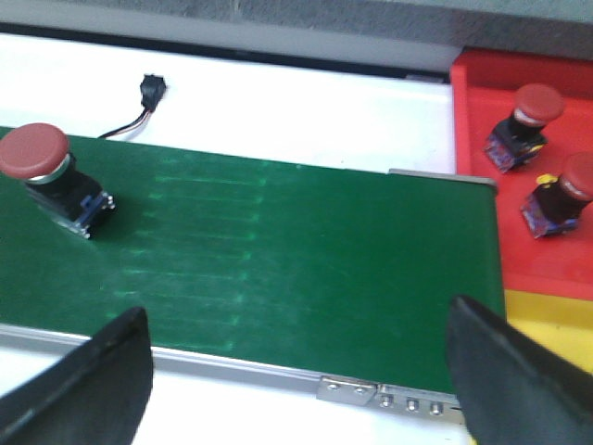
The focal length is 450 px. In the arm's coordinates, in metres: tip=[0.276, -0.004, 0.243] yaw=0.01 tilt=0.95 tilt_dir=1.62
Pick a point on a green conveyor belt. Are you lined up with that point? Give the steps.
Green conveyor belt: at (328, 271)
Going straight down, the gripper lands at: (321, 432)
Error right in the image ~ 0.010 m
Error up in the image ~ 0.095 m
Image right, in the arm's axes = (cos(yaw), sin(yaw)) = (cos(0.01), sin(0.01)) = (1.000, 0.010)
Image up, in the arm's axes = (-sin(yaw), cos(yaw)) = (-0.010, 1.000)
Move = error right * image right + error up * image up = 0.010 * (1.000, 0.010) + 0.095 * (-0.010, 1.000) = (0.009, 0.095) m
Goal = tip + move = (0.276, -0.004) + (0.009, 0.095) = (0.285, 0.091) m
Distance to move = sqrt(0.009**2 + 0.095**2) = 0.095 m
Lined up (within 0.02 m)? 0.095 >= 0.02, so no
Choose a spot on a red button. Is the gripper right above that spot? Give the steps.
Red button: at (33, 148)
Going straight down, the gripper lands at: (321, 432)
Error right in the image ~ -0.148 m
Error up in the image ~ 0.133 m
Image right, in the arm's axes = (cos(yaw), sin(yaw)) = (cos(0.01), sin(0.01)) = (1.000, 0.010)
Image up, in the arm's axes = (-sin(yaw), cos(yaw)) = (-0.010, 1.000)
Move = error right * image right + error up * image up = -0.148 * (1.000, 0.010) + 0.133 * (-0.010, 1.000) = (-0.149, 0.132) m
Goal = tip + move = (0.276, -0.004) + (-0.149, 0.132) = (0.127, 0.128) m
Distance to move = sqrt((-0.149)**2 + 0.132**2) = 0.199 m
Lined up (within 0.02 m)? 0.199 >= 0.02, so no
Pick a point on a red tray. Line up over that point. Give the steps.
Red tray: at (552, 266)
Going straight down, the gripper lands at: (321, 432)
Error right in the image ~ 0.191 m
Error up in the image ~ 0.125 m
Image right, in the arm's axes = (cos(yaw), sin(yaw)) = (cos(0.01), sin(0.01)) = (1.000, 0.010)
Image up, in the arm's axes = (-sin(yaw), cos(yaw)) = (-0.010, 1.000)
Move = error right * image right + error up * image up = 0.191 * (1.000, 0.010) + 0.125 * (-0.010, 1.000) = (0.190, 0.127) m
Goal = tip + move = (0.276, -0.004) + (0.190, 0.127) = (0.466, 0.123) m
Distance to move = sqrt(0.190**2 + 0.127**2) = 0.229 m
Lined up before the move (within 0.02 m)? 0.229 >= 0.02, so no
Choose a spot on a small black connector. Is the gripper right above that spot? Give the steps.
Small black connector: at (153, 87)
Going straight down, the gripper lands at: (321, 432)
Error right in the image ~ -0.153 m
Error up in the image ~ 0.325 m
Image right, in the arm's axes = (cos(yaw), sin(yaw)) = (cos(0.01), sin(0.01)) = (1.000, 0.010)
Image up, in the arm's axes = (-sin(yaw), cos(yaw)) = (-0.010, 1.000)
Move = error right * image right + error up * image up = -0.153 * (1.000, 0.010) + 0.325 * (-0.010, 1.000) = (-0.156, 0.323) m
Goal = tip + move = (0.276, -0.004) + (-0.156, 0.323) = (0.120, 0.319) m
Distance to move = sqrt((-0.156)**2 + 0.323**2) = 0.359 m
Lined up (within 0.02 m)? 0.359 >= 0.02, so no
